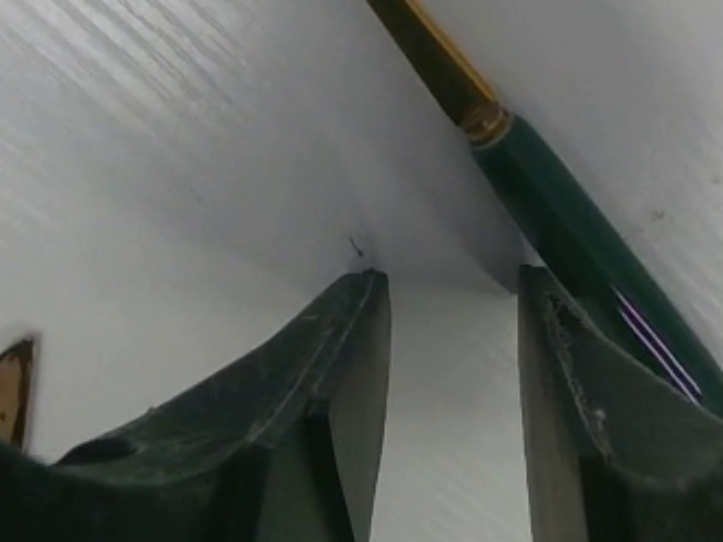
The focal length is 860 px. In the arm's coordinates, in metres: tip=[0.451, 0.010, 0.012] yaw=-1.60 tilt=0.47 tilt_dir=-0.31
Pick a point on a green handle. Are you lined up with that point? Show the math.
Green handle: pixel (564, 224)
Going straight down, the gripper lands at: (456, 271)
Error right in the picture ≈ 0.017 m
Error up in the picture ≈ 0.012 m
Picture right, in the arm's axes = (cos(yaw), sin(yaw)) = (cos(-1.60), sin(-1.60)) = (-0.029, -1.000)
Picture up, in the arm's axes = (-sin(yaw), cos(yaw)) = (1.000, -0.029)
Move = error right * picture right + error up * picture up = 0.017 * (-0.029, -1.000) + 0.012 * (1.000, -0.029) = (0.012, -0.017) m
New position = tip + move = (0.451, 0.010) + (0.012, -0.017) = (0.463, -0.007) m
Distance to move = sqrt(0.012^2 + (-0.017)^2) = 0.021 m
Lined up (within 0.02 m)? 0.021 >= 0.02, so no
